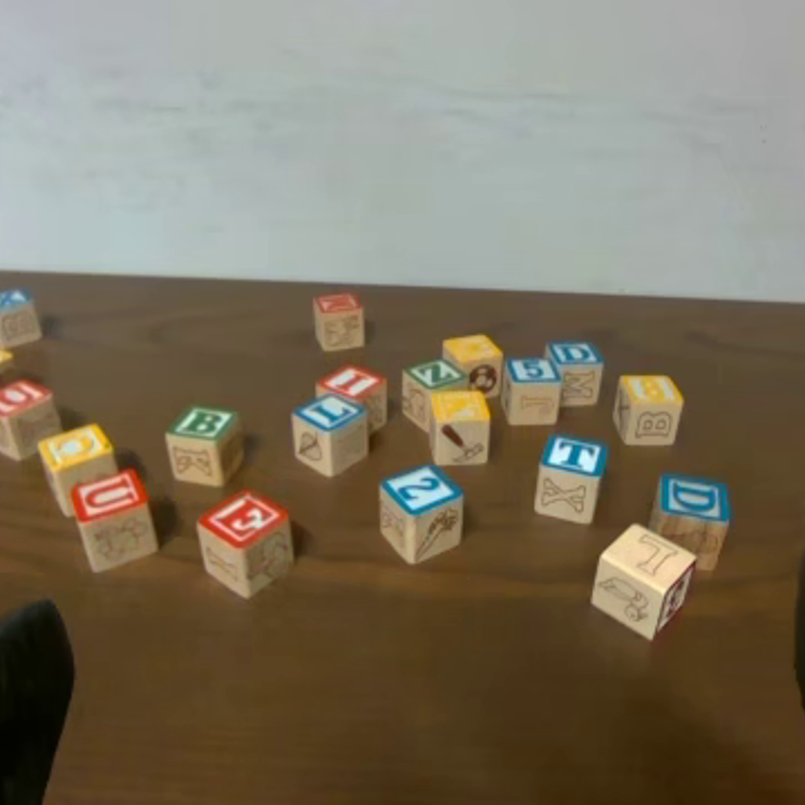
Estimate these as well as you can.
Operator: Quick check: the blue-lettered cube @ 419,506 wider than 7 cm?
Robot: No
